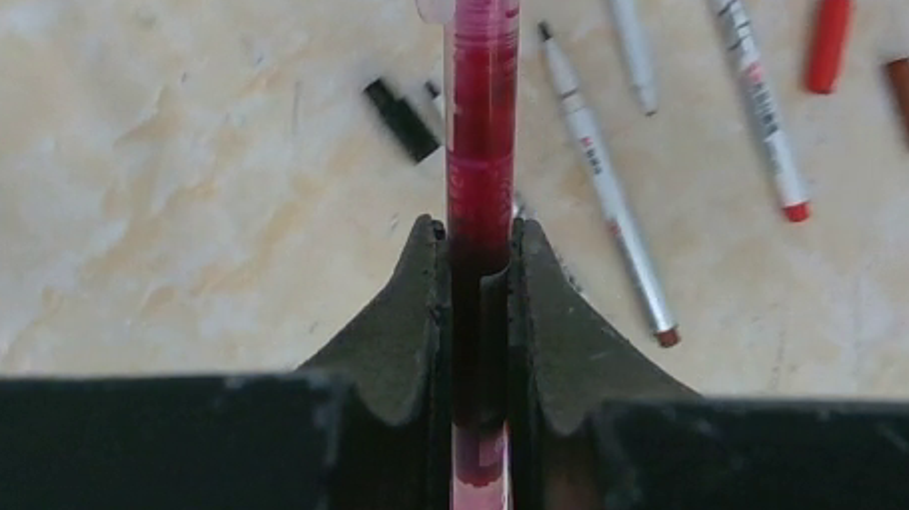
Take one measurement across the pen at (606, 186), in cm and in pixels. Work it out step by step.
Real size ~ 13.4 cm
Opposite edges: (542, 25), (670, 344)
Size in pixels = sqrt((670 - 542)**2 + (344 - 25)**2) = 344 px
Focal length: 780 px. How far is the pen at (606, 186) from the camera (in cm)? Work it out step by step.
Distance = focal length * real size / size in pixels = 780 * 13.4 / 344 = 30.4 cm
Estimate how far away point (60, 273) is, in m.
0.269
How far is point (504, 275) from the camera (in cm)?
11.3
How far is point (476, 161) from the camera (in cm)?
10.5
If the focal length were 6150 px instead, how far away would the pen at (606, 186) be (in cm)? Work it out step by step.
Distance = focal length * real size / size in pixels = 6150 * 13.4 / 344 = 239.6 cm
